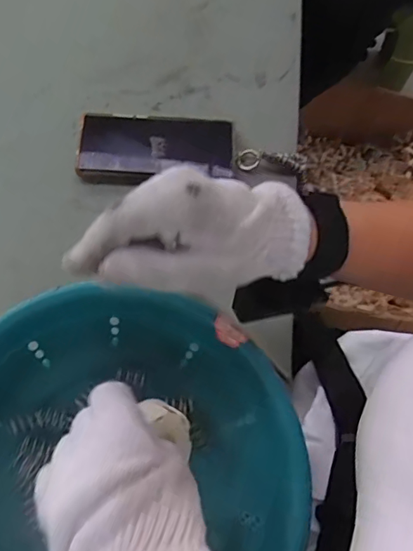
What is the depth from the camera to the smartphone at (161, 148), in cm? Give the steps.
Edge pixels: (78, 148), (232, 156)
True span across the view ≈ 17.1 cm
Span in pixels = sqrt((232 - 78)^2 + (156 - 148)^2) = 154 px
Focal length ≈ 490 px
Depth = focal length * true span / span in pixels = 490 * 17.1 / 154 = 54.4 cm
